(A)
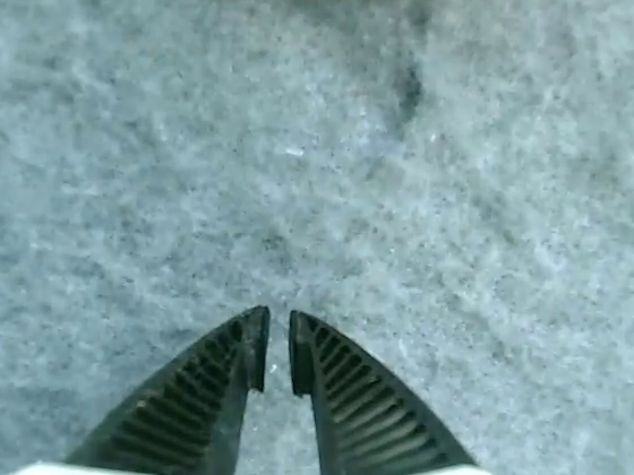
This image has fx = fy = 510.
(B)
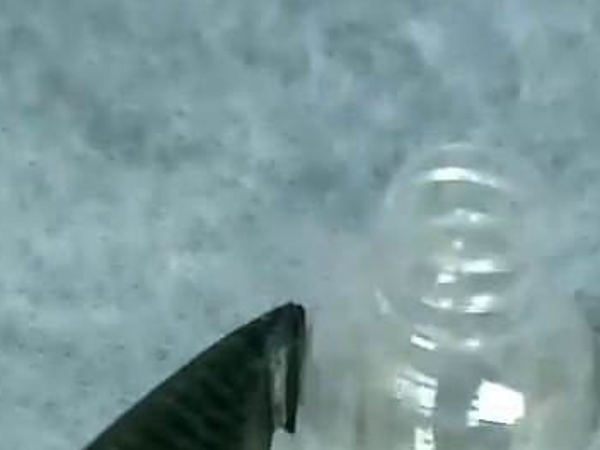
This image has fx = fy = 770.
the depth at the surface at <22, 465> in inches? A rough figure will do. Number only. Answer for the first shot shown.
5
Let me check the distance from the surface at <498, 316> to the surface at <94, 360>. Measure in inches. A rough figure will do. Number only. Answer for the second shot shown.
3
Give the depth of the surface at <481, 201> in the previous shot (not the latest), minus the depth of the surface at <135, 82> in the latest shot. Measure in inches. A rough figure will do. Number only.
1
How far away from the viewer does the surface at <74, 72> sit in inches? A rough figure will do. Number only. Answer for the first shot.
5
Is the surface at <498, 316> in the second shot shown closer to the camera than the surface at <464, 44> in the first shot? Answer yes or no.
Yes.
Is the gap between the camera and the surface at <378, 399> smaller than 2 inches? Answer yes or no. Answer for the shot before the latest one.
No.
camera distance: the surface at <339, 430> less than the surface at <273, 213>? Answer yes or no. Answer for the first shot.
Yes.
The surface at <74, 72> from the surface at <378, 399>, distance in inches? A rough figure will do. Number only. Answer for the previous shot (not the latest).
4
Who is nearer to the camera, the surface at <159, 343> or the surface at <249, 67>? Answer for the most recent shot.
surface at <249, 67>
